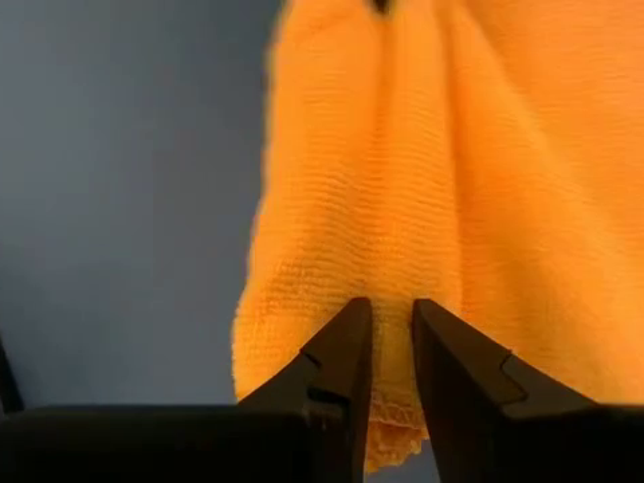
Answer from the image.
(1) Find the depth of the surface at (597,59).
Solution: That's 13.0 centimeters.
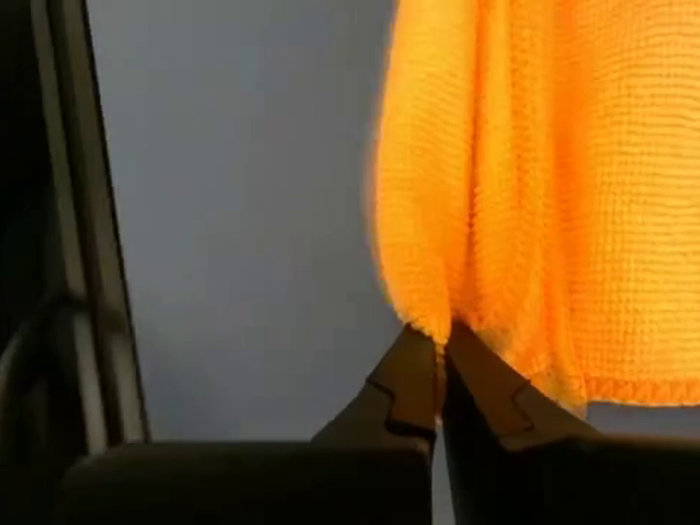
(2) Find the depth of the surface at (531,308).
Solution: That's 10.8 centimeters.
